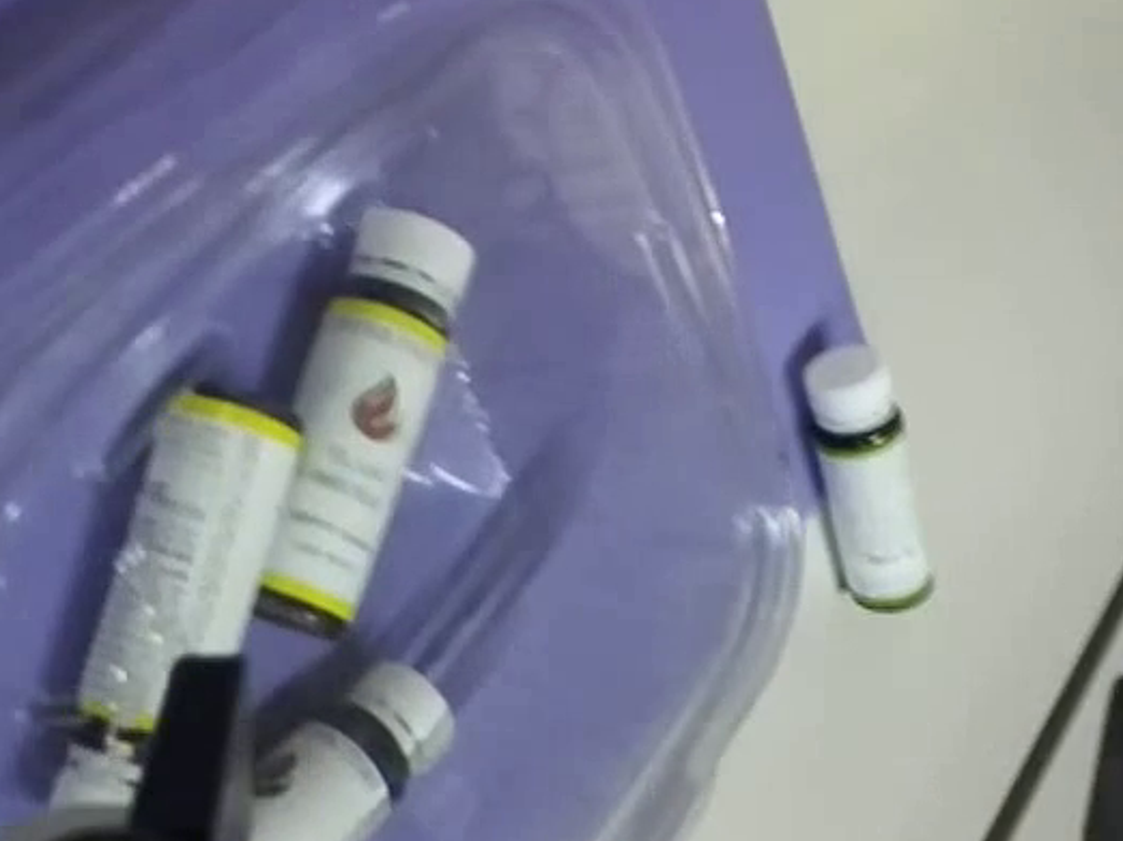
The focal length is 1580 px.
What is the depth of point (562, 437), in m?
0.368
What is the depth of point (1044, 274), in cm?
54.3
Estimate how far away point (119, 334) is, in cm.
27.9
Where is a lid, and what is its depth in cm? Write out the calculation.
Position in the image: (409, 250)
Opposite edges: (355, 232), (468, 279)
Apparent span = √((468 − 355)² + (279 − 232)²) = 122 px
Physical span ≈ 2.3 cm
Distance from the camera = focal length × physical span / apparent span = 1580 × 2.3 / 122 = 29.8 cm
